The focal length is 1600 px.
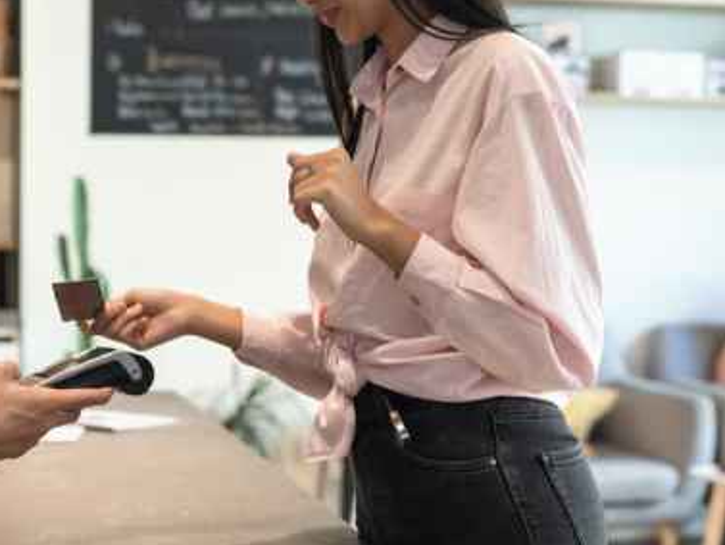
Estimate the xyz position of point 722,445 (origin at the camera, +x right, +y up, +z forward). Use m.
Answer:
(1.14, -0.55, 5.11)

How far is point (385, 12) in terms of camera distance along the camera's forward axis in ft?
5.56

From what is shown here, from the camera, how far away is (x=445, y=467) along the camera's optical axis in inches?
62.9

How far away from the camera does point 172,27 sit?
5068mm

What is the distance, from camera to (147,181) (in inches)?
199

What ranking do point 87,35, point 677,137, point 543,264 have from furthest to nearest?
point 677,137, point 87,35, point 543,264

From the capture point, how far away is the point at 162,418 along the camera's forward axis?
258cm

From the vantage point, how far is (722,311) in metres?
5.98

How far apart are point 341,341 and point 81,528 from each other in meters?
0.36

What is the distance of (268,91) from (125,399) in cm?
239

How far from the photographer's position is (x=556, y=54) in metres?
5.56

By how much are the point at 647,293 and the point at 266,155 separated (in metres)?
1.60

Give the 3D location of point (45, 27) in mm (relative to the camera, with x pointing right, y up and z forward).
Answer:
(-979, 753, 4921)

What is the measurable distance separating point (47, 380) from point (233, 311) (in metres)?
0.47

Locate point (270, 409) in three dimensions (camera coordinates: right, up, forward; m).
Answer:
(-0.28, -0.41, 4.89)

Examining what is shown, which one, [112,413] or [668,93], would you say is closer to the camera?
[112,413]

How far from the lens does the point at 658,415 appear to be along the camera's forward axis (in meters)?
5.12

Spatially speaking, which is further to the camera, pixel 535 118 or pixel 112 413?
pixel 112 413

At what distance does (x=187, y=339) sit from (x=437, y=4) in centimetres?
347

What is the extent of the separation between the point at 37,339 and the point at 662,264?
233cm

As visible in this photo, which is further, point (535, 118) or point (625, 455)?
point (625, 455)

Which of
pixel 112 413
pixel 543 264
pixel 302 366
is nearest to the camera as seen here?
pixel 543 264

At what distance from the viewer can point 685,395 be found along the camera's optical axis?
5.06 meters
